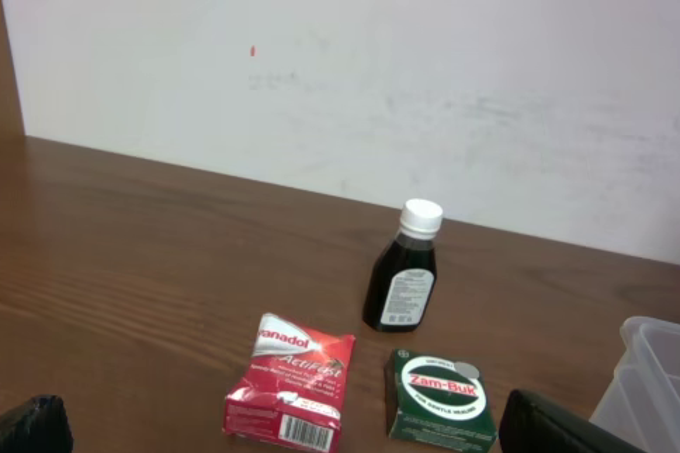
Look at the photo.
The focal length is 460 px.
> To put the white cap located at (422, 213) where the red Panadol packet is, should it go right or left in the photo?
left
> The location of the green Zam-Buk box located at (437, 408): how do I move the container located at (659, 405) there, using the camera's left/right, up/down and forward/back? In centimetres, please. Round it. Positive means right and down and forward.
(-7, 3, 8)
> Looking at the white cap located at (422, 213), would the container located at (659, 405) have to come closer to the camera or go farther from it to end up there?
farther
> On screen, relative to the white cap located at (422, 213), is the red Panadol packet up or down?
down
